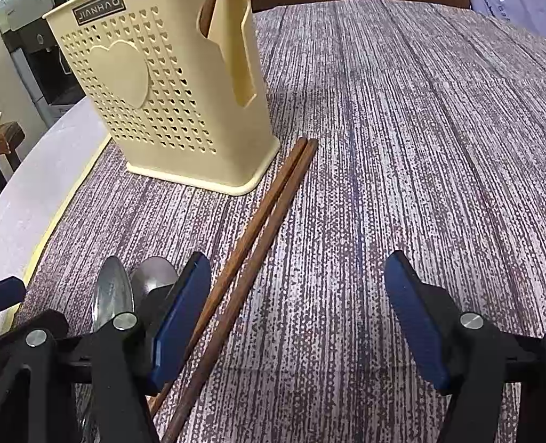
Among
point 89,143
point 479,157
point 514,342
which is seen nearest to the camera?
point 514,342

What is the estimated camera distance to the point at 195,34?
0.449 feet

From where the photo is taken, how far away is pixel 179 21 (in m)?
0.13

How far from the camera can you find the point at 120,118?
0.22 meters

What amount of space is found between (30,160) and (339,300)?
41.3 centimetres

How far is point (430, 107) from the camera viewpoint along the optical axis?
9.48 inches

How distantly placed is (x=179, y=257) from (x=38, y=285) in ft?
0.43

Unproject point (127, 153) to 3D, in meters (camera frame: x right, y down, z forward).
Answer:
(-0.124, -0.054, 0.254)

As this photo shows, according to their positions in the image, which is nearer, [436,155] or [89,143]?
[436,155]

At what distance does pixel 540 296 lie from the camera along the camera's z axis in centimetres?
12.7

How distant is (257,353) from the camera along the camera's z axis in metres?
0.15

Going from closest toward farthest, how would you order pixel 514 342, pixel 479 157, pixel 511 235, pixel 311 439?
pixel 514 342
pixel 311 439
pixel 511 235
pixel 479 157

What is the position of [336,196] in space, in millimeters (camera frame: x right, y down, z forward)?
(40, -16, 206)

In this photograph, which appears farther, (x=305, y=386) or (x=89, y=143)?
(x=89, y=143)

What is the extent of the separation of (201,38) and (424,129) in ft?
0.58

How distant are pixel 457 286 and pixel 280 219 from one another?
111mm

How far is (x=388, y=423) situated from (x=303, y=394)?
0.135 feet

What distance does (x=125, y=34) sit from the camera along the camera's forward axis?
145 millimetres

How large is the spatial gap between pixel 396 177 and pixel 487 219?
67 millimetres

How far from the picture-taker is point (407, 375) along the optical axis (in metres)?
0.13

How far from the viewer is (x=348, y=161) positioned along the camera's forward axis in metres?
0.22

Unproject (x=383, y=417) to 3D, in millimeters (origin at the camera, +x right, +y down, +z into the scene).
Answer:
(45, 89, 120)

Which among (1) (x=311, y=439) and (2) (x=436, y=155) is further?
(2) (x=436, y=155)
